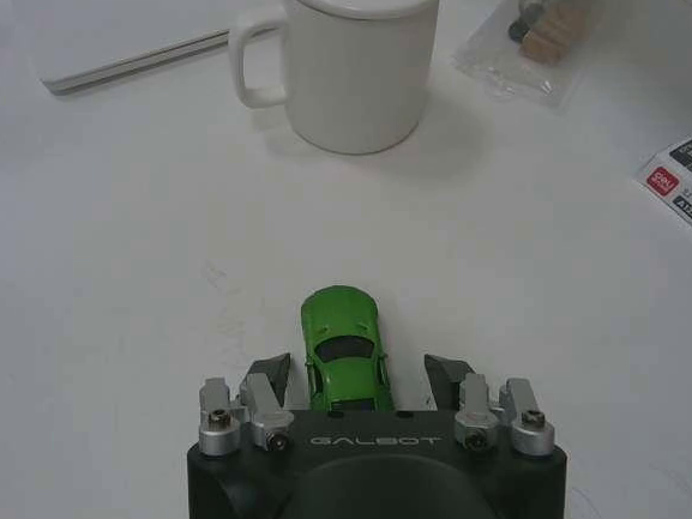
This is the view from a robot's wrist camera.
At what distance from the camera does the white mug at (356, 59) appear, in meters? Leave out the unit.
0.239
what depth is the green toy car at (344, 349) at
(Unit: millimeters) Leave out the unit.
211
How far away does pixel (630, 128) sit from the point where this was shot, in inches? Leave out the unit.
12.5
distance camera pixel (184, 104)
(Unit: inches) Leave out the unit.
12.3
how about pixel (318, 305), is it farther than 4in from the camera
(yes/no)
Yes.
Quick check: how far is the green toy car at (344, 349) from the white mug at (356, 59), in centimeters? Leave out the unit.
14.5
